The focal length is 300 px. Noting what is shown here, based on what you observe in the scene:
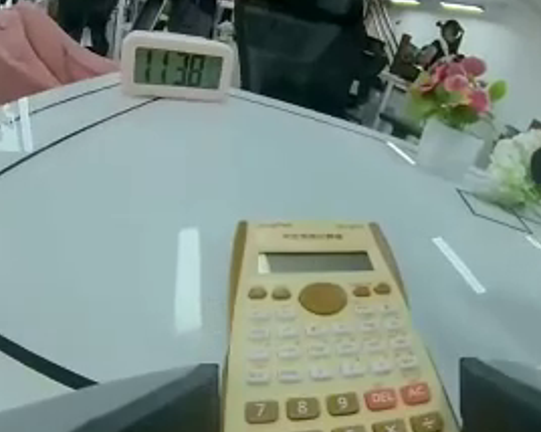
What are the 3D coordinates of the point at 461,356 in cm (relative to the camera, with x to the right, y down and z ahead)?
(9.6, 7.5, 12.8)

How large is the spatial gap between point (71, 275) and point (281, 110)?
0.381m

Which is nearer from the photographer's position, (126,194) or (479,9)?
(126,194)

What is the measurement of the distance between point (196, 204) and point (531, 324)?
0.809ft

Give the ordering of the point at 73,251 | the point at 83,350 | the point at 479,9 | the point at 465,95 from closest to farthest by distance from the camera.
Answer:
1. the point at 83,350
2. the point at 73,251
3. the point at 465,95
4. the point at 479,9

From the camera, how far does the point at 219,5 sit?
72.02 inches

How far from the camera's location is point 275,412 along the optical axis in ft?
0.256

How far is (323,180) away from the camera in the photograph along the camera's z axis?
0.279 metres

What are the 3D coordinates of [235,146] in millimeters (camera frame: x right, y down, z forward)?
(-36, -69, 303)

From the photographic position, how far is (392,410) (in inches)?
2.93

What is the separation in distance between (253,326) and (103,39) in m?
2.987

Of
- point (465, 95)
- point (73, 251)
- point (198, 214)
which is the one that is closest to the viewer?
point (73, 251)

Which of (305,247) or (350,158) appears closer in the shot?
(305,247)

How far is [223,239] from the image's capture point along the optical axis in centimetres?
18.3

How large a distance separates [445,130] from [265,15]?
31.19 inches

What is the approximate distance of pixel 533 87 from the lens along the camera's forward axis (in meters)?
3.395

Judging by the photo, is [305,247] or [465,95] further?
[465,95]

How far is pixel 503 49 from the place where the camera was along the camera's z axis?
3.654 m

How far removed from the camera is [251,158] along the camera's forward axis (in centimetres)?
28.5

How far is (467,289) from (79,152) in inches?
12.19

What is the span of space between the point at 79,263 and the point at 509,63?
5.762m

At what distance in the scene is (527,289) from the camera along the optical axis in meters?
0.185

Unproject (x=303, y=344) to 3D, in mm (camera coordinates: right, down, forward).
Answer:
(10, 42, 95)
